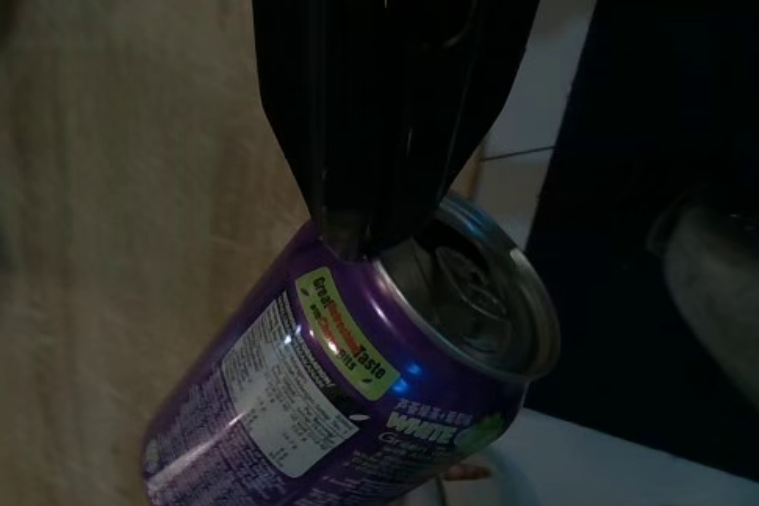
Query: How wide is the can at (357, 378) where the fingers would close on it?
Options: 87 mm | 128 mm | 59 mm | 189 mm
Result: 59 mm
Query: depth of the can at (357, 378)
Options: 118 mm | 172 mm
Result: 118 mm
